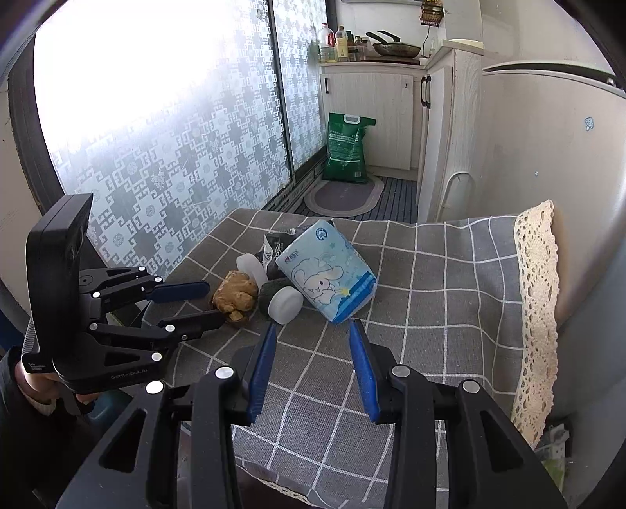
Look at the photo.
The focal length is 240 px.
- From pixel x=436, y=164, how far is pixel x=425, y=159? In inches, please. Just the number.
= 16.7
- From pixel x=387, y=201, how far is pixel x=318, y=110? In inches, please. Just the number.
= 29.2
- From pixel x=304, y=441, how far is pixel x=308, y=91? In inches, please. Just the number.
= 58.3
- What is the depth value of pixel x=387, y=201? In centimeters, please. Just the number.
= 117.6
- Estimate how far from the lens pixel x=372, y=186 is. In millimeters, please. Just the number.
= 1303
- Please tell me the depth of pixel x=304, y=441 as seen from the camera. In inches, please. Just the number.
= 4.6
